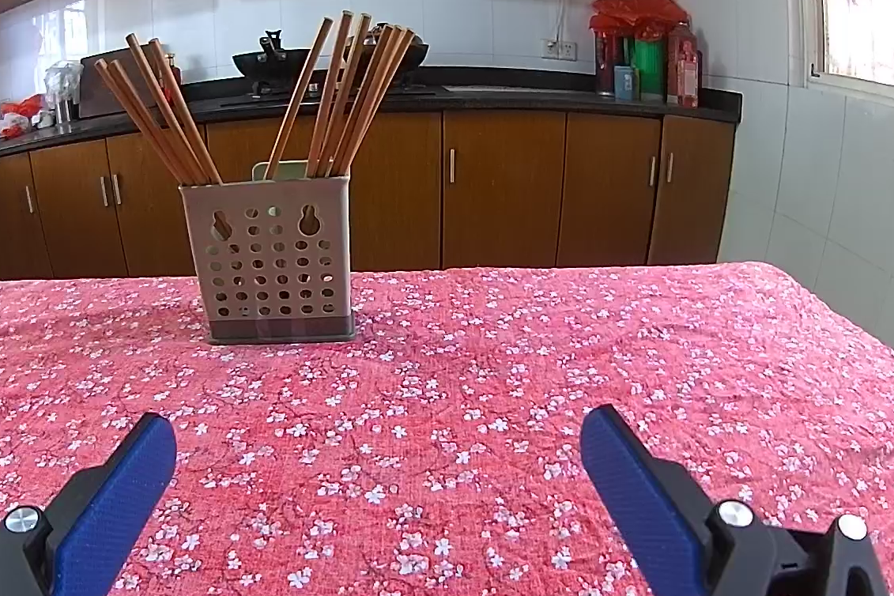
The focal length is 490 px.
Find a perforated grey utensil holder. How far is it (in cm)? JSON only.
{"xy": [268, 243], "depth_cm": 37.9}
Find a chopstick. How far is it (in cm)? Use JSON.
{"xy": [211, 171], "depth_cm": 34.9}
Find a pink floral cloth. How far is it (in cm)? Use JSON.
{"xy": [382, 575], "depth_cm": 20.7}
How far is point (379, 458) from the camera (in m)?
0.286
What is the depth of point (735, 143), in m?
1.486
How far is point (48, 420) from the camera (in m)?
0.302
